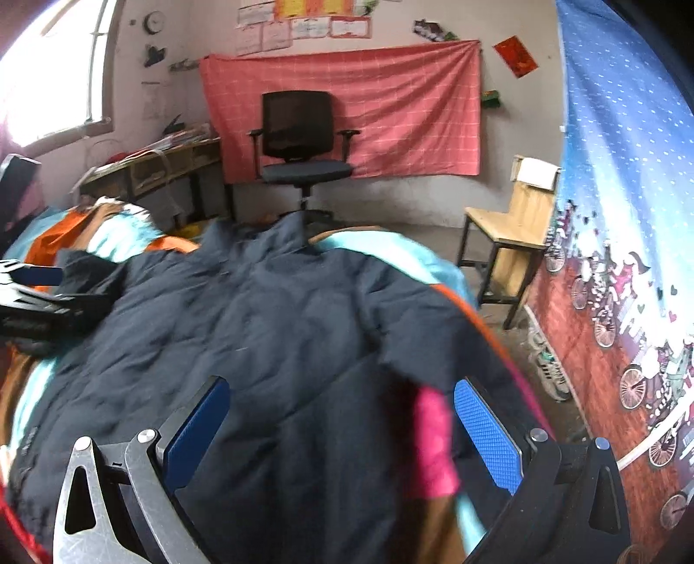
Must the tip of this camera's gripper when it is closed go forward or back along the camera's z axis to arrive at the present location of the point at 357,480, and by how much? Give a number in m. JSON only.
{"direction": "forward", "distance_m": 0.064}

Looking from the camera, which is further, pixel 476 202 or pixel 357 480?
pixel 476 202

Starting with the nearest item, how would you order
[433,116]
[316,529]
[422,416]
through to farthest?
[316,529] < [422,416] < [433,116]

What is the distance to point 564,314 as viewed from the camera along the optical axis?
650mm

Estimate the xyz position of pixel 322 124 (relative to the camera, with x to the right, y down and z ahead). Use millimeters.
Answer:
(-124, -1106, 1405)

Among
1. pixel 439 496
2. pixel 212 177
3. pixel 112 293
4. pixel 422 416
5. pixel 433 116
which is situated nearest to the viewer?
pixel 439 496

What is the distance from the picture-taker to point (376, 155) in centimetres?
163.3

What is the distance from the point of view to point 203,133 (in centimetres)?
137.9

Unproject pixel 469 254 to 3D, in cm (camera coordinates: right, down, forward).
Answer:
(85.2, -31.7, 161.6)

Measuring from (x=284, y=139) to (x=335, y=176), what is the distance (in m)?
0.498

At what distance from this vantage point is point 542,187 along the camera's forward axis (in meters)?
0.838

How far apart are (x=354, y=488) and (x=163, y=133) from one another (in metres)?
1.960

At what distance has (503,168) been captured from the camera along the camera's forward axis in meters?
1.610

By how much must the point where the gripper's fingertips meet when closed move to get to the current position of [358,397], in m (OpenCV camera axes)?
(0.015, 0.058, 0.123)

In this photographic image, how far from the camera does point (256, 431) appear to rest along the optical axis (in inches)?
8.46

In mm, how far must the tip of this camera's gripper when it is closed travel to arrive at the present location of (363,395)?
138

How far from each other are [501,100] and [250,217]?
2172 mm

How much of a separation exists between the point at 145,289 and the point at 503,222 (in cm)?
123.1

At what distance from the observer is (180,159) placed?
106.1 cm

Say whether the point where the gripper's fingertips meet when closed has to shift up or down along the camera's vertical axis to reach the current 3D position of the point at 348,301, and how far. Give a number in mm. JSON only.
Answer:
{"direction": "up", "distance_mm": 36}

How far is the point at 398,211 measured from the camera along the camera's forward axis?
1912mm

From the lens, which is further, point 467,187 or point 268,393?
point 467,187

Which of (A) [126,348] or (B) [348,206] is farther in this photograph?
(B) [348,206]

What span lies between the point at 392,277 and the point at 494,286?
42.90 inches

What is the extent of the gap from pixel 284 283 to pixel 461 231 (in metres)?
1.895

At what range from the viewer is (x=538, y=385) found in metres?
0.787

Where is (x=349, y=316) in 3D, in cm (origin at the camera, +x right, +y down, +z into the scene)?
(0.9, 1.9, 33.3)
